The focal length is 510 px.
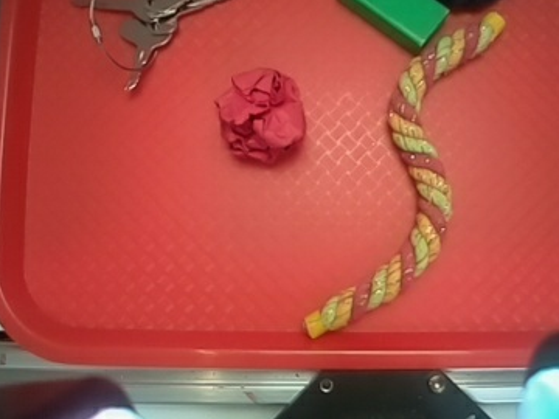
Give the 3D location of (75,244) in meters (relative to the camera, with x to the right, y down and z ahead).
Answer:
(-0.118, 0.020, 0.306)

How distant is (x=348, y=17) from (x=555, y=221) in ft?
0.561

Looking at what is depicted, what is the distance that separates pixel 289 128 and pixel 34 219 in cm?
15.8

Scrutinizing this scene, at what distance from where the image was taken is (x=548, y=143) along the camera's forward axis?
0.932 feet

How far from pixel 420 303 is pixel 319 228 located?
0.233ft

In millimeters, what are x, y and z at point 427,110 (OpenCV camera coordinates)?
(85, -58, 293)

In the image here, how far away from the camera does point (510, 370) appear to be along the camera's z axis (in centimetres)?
26.5

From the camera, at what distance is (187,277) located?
0.975 ft

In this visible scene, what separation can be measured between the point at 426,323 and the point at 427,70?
144 mm

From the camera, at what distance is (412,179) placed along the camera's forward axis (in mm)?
289

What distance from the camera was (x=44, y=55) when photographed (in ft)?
1.057

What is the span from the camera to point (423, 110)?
0.293m

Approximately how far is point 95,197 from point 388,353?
0.189 metres

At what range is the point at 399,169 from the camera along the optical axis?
29.2cm

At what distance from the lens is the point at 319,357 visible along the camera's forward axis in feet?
0.889

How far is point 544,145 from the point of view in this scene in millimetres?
284

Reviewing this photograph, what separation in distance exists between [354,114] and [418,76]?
4.2 centimetres

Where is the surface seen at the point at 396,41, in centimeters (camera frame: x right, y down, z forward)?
(6.8, -10.0, 29.8)
